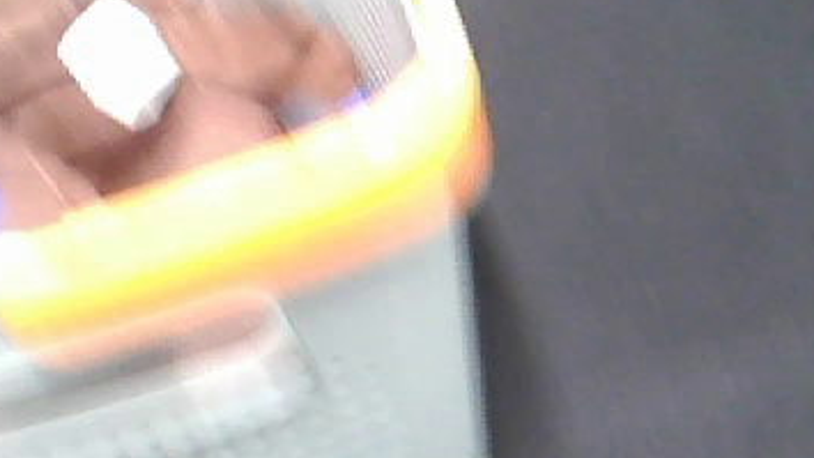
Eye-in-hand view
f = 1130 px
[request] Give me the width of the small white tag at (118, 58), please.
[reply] 5.2 cm
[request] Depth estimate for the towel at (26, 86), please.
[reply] 47.2 cm
